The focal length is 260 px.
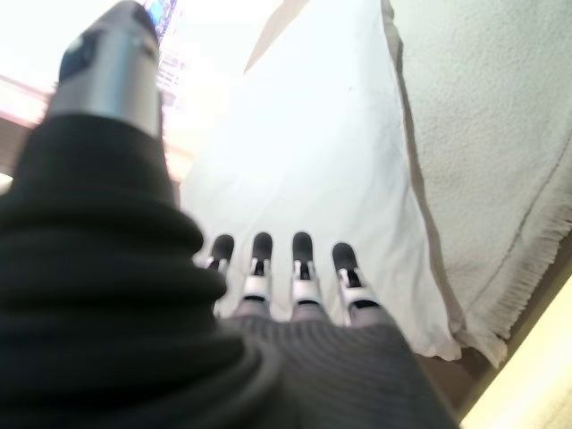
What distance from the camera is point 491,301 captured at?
0.41 m

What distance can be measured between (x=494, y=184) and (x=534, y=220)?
3.02 inches

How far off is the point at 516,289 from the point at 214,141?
0.89 meters

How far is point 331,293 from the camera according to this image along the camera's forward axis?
0.44 metres

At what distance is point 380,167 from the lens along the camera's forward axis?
0.43m

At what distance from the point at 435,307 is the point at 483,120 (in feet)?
0.91

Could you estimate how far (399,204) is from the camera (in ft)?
1.33

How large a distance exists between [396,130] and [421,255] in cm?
19.9

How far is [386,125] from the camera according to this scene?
437 millimetres

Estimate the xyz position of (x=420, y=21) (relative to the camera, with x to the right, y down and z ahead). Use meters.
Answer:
(0.265, -0.330, 0.447)

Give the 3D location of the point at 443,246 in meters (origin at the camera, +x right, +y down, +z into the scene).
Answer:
(0.261, 0.041, 0.387)

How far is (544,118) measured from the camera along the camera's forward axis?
1.172 ft

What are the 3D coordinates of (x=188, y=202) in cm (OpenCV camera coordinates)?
(-27.9, -5.7, 100.2)

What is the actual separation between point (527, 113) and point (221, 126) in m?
0.83

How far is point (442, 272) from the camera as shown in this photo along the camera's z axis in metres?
0.39

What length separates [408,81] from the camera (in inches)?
17.47

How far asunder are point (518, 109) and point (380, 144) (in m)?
0.18

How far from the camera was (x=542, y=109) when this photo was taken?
0.36m
